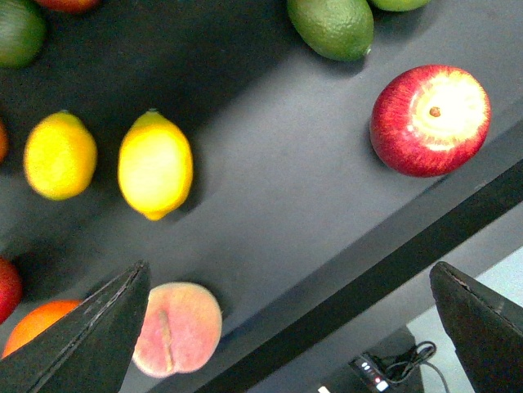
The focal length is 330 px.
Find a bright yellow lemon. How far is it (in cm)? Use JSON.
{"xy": [156, 164], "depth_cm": 27.6}
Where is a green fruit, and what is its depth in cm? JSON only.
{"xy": [331, 27], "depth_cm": 26.6}
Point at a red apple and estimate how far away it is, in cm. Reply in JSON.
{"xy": [431, 120], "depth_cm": 21.8}
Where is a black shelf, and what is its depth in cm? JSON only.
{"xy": [310, 188], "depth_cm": 31.0}
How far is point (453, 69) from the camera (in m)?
0.223
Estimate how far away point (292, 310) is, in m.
0.314
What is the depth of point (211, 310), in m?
0.276
